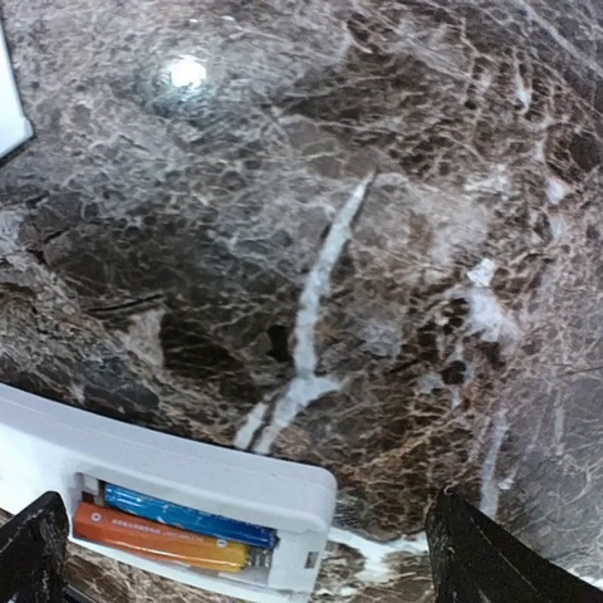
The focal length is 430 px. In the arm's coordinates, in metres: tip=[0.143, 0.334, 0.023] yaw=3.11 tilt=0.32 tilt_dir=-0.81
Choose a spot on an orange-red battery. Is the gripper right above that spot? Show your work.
Orange-red battery: pixel (127, 533)
Spot straight below the gripper: (247, 520)
Error right in the picture ≈ -0.028 m
Error up in the picture ≈ -0.004 m
Picture right, in the arm's axes = (cos(yaw), sin(yaw)) = (cos(3.11), sin(3.11)) = (-1.000, 0.032)
Picture up, in the arm's axes = (-sin(yaw), cos(yaw)) = (-0.032, -1.000)
Move = error right × picture right + error up × picture up = -0.028 × (-1.000, 0.032) + (-0.004) × (-0.032, -1.000) = (0.028, 0.003) m
New position = tip + move = (0.143, 0.334) + (0.028, 0.003) = (0.171, 0.337) m
Length of the move = √(0.028² + 0.003²) = 0.028 m
Lined up (within 0.02 m)? 0.028 ≥ 0.02, so no
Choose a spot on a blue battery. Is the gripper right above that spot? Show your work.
Blue battery: pixel (177, 515)
Spot straight below the gripper: (247, 520)
Error right in the picture ≈ -0.015 m
Error up in the picture ≈ 0.004 m
Picture right, in the arm's axes = (cos(yaw), sin(yaw)) = (cos(3.11), sin(3.11)) = (-1.000, 0.032)
Picture up, in the arm's axes = (-sin(yaw), cos(yaw)) = (-0.032, -1.000)
Move = error right × picture right + error up × picture up = -0.015 × (-1.000, 0.032) + 0.004 × (-0.032, -1.000) = (0.015, -0.004) m
New position = tip + move = (0.143, 0.334) + (0.015, -0.004) = (0.158, 0.330) m
Length of the move = √(0.015² + (-0.004)²) = 0.016 m
Lined up (within 0.02 m)? 0.016 < 0.02, so yes
